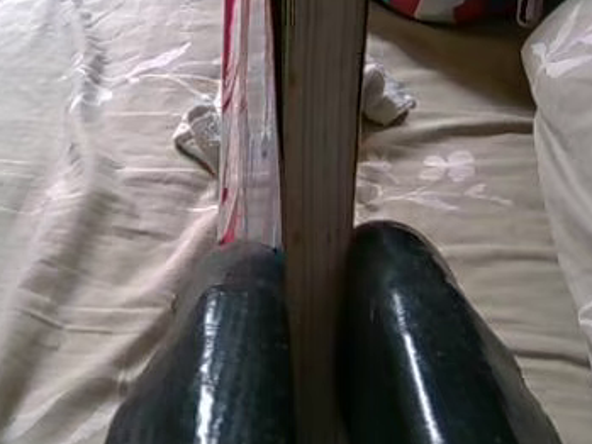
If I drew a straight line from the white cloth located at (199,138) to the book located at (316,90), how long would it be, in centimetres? Straight line: 49.2 centimetres.
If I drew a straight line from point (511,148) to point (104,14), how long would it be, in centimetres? Straight line: 47.2 centimetres.
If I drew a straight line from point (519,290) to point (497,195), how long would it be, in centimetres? Straight line: 9.3 centimetres.
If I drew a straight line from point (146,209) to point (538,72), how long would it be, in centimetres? Straight line: 33.0 centimetres.
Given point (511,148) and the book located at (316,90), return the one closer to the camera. The closer one is the book located at (316,90).
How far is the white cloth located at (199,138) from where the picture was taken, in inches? Looks like 22.1 inches.
